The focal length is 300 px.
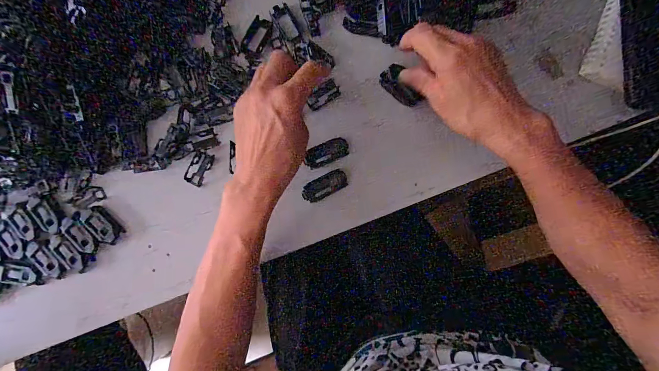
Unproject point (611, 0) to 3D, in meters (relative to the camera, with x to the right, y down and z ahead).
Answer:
(0.307, -0.201, 0.323)

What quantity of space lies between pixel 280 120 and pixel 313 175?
0.097 meters

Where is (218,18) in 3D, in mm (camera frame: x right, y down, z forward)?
(-132, -201, 355)

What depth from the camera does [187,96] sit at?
0.344m

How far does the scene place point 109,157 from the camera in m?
0.336

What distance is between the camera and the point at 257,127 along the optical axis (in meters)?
0.251

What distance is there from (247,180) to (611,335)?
390 millimetres

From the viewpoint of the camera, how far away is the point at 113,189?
0.343 m

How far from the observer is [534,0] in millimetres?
335

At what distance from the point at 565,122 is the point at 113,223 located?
522 mm

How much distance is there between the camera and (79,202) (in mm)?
339

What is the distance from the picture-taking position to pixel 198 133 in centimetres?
34.0

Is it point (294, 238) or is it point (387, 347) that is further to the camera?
point (387, 347)

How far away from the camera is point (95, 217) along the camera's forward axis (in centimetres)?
33.4

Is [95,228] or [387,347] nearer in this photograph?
[95,228]

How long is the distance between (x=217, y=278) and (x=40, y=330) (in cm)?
25.8

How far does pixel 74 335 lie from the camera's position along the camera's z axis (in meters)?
0.335

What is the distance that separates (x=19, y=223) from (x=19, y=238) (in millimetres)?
17

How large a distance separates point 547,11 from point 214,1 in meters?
0.384

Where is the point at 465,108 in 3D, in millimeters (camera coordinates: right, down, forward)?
(119, -67, 259)
